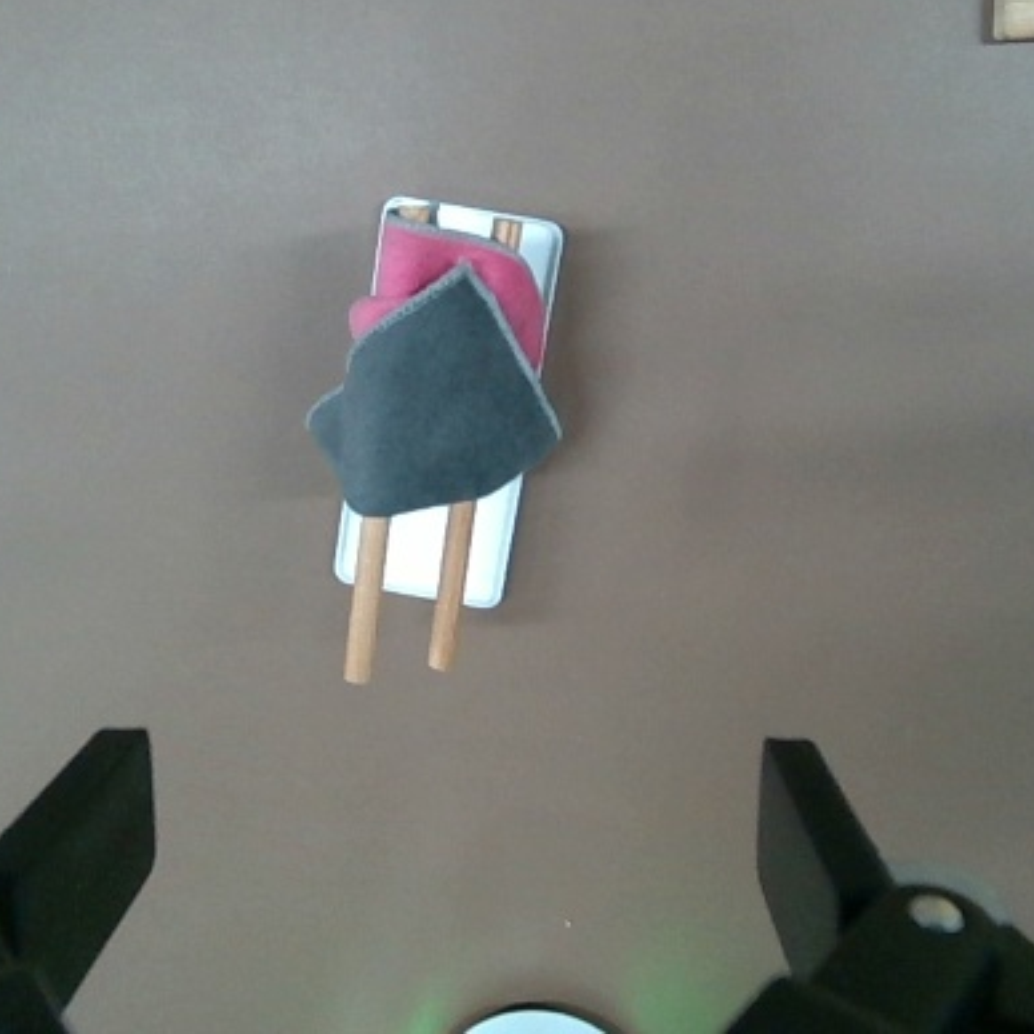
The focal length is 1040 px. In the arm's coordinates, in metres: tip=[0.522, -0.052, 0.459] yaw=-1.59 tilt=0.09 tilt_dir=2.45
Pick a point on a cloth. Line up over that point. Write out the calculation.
Cloth: pixel (441, 414)
Spot straight below the gripper: (543, 412)
Gap right in the image: about -0.047 m
Gap up in the image: about 0.005 m
Image right, in the arm's axes = (cos(yaw), sin(yaw)) = (cos(-1.59), sin(-1.59)) = (-0.019, -1.000)
Image up, in the arm's axes = (-sin(yaw), cos(yaw)) = (1.000, -0.019)
Move = gap right * image right + gap up * image up = -0.047 * (-0.019, -1.000) + 0.005 * (1.000, -0.019) = (0.006, 0.047) m
Goal = tip + move = (0.522, -0.052) + (0.006, 0.047) = (0.528, -0.005) m
Distance to move = sqrt(0.006^2 + 0.047^2) = 0.047 m
Lined up before the move (within 0.02 m)? 0.047 >= 0.02, so no
